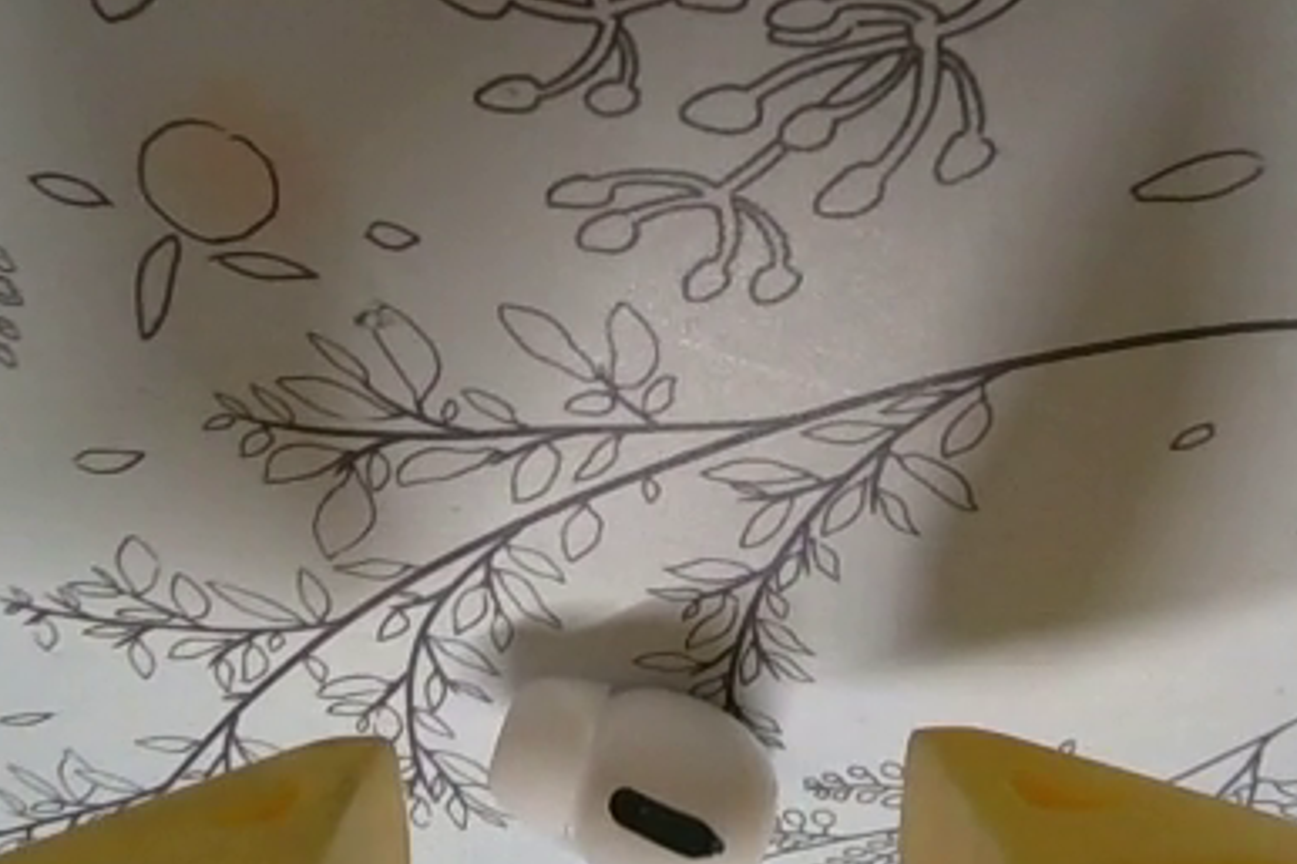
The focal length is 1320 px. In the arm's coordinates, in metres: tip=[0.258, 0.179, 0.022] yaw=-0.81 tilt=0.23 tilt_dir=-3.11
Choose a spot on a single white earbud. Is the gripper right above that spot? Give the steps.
Single white earbud: at (630, 791)
Where the gripper would land: (657, 771)
Offset right in the picture ≈ -0.002 m
Offset up in the picture ≈ -0.002 m
Picture right, in the arm's axes = (cos(yaw), sin(yaw)) = (cos(-0.81), sin(-0.81)) = (0.689, -0.724)
Picture up, in the arm's axes = (-sin(yaw), cos(yaw)) = (0.724, 0.689)
Move = offset right × picture right + offset up × picture up = -0.002 × (0.689, -0.724) + (-0.002) × (0.724, 0.689) = (-0.003, 0.000) m
Target = tip + move = (0.258, 0.179) + (-0.003, 0.000) = (0.255, 0.179) m
Distance to move = √((-0.003)² + 0.000²) = 0.003 m
Lined up (within 0.02 m)? 0.003 < 0.02, so yes
